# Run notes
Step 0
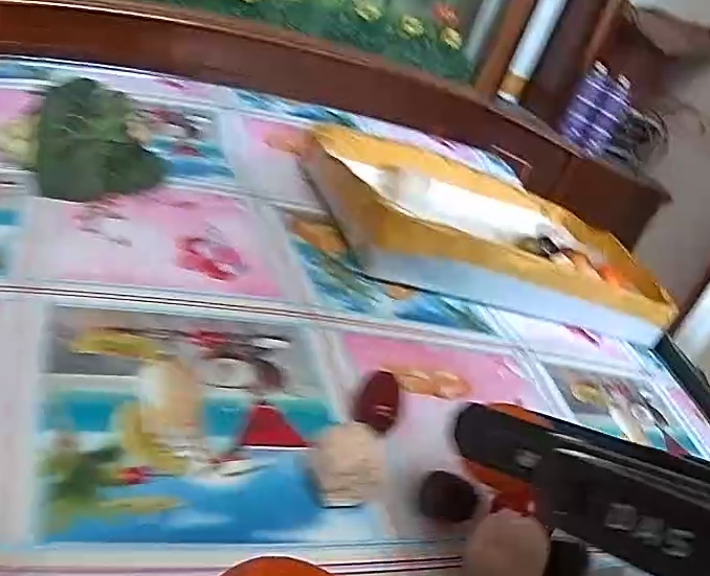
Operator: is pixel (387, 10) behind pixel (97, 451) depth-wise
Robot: yes
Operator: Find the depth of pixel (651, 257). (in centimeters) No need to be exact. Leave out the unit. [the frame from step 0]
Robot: 171
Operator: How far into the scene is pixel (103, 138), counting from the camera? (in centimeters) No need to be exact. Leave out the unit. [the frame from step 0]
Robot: 38
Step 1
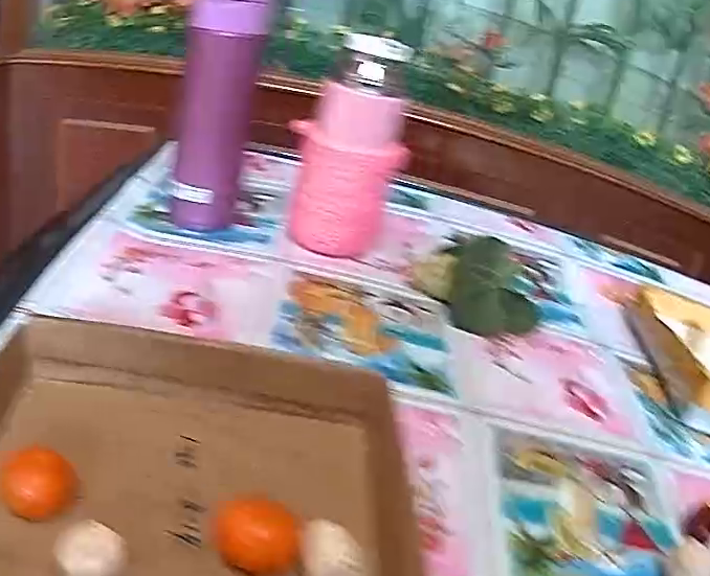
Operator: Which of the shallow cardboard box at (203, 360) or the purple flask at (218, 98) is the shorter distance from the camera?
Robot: shallow cardboard box
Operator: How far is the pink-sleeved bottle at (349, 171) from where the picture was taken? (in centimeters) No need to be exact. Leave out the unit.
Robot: 51
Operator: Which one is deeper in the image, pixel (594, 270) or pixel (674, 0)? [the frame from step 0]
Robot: pixel (674, 0)
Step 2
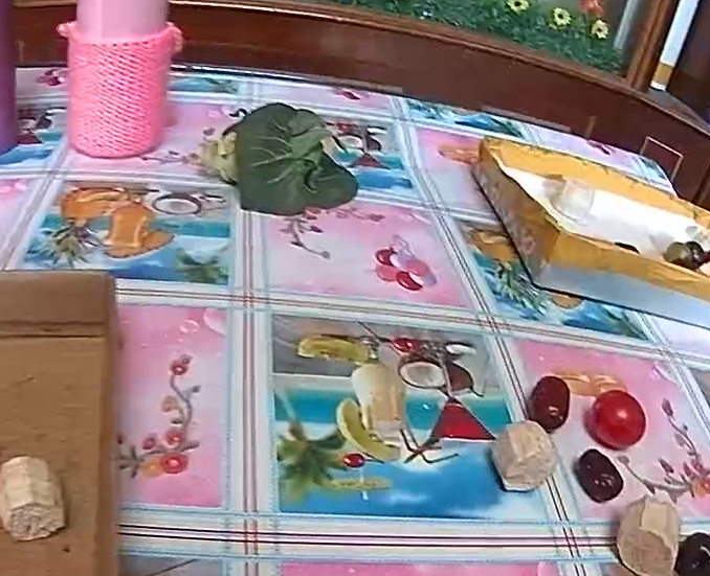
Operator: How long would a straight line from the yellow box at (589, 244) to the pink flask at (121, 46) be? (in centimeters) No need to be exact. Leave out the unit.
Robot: 34
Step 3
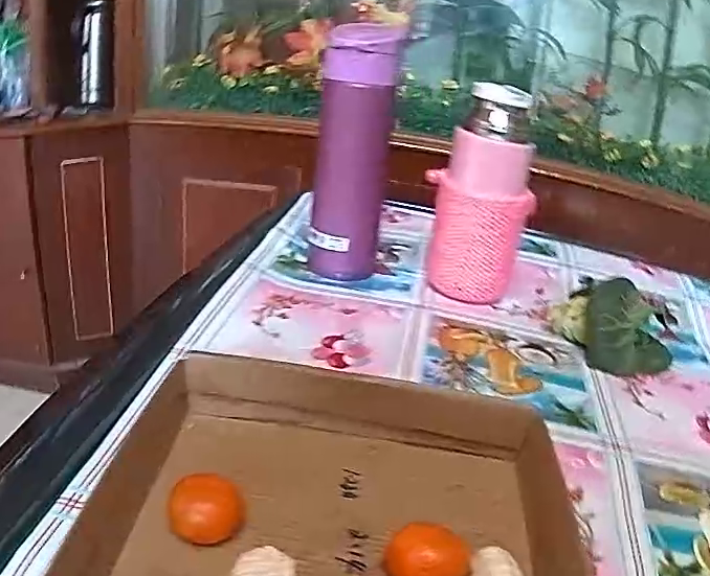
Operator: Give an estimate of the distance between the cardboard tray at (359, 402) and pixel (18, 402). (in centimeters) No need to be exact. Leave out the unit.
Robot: 148
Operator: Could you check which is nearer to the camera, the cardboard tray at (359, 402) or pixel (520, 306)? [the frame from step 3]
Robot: cardboard tray at (359, 402)
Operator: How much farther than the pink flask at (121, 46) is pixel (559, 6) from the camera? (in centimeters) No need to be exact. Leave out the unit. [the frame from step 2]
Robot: 96
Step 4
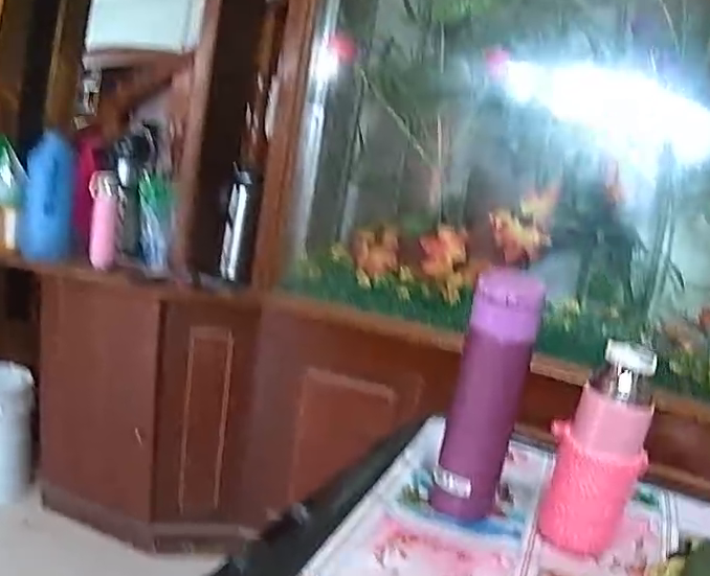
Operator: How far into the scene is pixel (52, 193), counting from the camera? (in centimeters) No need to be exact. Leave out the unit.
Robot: 161
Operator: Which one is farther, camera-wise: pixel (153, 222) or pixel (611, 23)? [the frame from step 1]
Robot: pixel (611, 23)
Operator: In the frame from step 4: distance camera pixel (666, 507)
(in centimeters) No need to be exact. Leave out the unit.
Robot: 62
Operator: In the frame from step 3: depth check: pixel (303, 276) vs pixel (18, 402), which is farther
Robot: pixel (18, 402)
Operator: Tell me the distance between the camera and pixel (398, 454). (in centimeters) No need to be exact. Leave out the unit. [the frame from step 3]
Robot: 34
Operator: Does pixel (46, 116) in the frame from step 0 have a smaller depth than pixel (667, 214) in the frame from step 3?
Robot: yes
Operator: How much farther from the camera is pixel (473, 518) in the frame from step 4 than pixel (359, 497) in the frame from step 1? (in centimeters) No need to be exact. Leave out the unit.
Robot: 25
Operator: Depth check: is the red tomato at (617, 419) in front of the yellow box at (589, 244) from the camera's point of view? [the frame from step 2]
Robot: yes
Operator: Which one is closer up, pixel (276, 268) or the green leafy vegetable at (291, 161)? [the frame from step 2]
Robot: pixel (276, 268)
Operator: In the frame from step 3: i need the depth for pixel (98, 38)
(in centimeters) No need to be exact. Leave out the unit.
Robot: 143
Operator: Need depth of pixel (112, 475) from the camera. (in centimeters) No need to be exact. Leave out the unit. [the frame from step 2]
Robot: 20
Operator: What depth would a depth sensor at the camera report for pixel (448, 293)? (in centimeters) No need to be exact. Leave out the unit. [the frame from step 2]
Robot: 40
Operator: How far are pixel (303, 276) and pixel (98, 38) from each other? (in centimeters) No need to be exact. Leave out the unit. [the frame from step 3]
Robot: 122
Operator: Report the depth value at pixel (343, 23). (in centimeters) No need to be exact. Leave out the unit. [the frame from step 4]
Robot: 153
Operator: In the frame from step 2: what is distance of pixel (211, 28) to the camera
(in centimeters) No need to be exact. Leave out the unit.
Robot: 122
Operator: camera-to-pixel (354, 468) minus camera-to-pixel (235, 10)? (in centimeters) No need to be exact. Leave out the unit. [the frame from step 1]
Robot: -13
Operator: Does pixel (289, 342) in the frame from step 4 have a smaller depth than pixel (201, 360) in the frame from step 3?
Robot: no
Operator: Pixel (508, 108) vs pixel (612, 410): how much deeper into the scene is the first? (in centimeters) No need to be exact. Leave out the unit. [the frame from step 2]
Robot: 110
